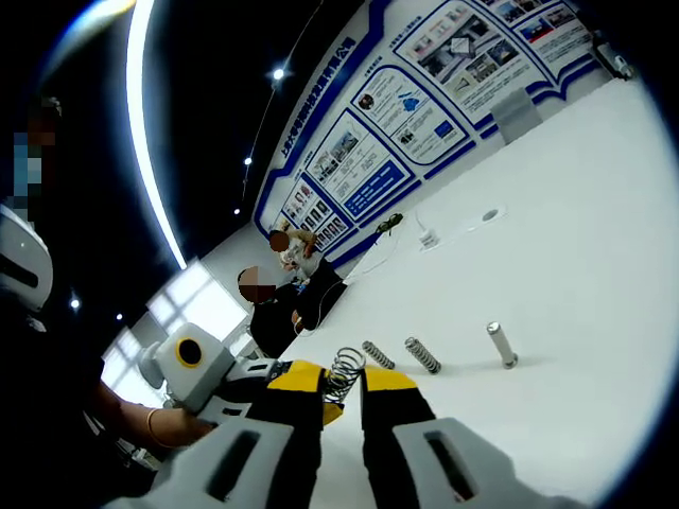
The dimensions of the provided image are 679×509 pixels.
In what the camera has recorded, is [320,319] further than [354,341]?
Yes

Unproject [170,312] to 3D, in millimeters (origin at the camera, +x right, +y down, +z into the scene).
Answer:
(-3588, 1041, 3516)

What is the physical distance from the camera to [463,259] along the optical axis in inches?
14.64

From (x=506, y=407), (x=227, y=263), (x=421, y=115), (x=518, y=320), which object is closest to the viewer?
(x=506, y=407)

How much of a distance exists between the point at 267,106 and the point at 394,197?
2138 mm

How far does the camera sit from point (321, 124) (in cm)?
234.6

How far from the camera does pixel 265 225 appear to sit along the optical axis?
15.456 ft

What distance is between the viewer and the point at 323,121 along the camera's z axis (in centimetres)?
230.8

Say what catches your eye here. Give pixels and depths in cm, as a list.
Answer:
- bare pin [498,344]: 14.3 cm

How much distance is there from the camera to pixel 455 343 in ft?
0.77

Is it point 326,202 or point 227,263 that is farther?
point 227,263

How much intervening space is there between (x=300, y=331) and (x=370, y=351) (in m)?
0.58

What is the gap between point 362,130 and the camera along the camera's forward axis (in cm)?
215.6

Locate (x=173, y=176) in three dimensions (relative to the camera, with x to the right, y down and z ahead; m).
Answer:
(-2.367, -1.193, 2.269)

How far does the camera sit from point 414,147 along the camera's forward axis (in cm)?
197.9

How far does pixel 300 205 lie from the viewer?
141.05 inches

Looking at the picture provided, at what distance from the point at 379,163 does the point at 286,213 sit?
7.109 feet

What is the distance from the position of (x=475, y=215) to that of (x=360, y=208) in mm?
2578
